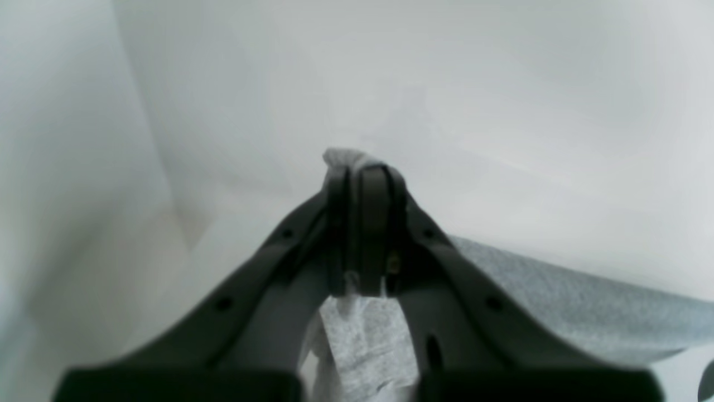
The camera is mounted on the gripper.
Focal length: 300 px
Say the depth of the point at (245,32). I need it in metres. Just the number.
0.481
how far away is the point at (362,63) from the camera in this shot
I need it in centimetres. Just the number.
49.4
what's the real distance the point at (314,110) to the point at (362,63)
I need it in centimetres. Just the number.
12.3
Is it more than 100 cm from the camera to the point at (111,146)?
no
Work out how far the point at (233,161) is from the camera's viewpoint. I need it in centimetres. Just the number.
65.2
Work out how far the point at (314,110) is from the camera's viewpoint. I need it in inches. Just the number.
22.0
